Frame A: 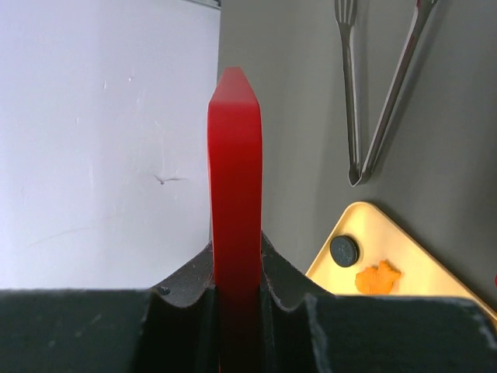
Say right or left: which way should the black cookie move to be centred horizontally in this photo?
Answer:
left
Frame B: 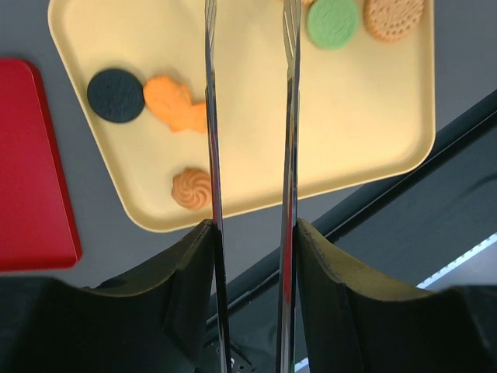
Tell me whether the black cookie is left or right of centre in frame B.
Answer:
left
